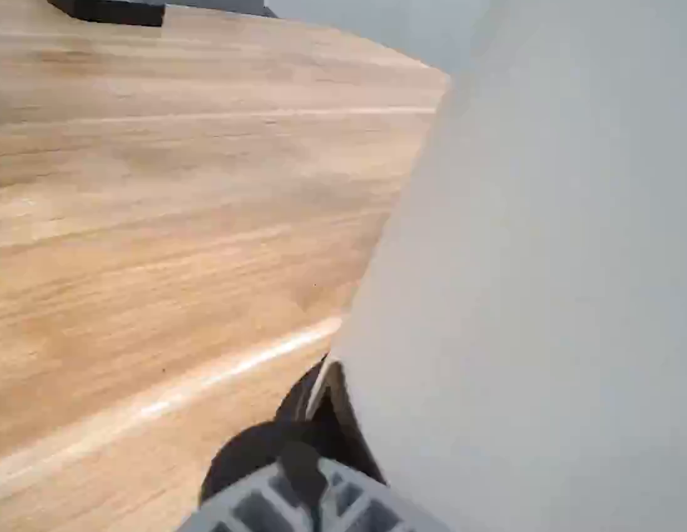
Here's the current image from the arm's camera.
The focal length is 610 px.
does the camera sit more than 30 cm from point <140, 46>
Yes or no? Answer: yes
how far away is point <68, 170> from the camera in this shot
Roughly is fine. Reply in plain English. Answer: Point <68, 170> sits about 28 cm away.
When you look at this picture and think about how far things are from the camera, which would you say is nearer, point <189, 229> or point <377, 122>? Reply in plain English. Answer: Point <189, 229>, it seems.
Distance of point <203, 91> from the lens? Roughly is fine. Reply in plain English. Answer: It's 45 cm away.
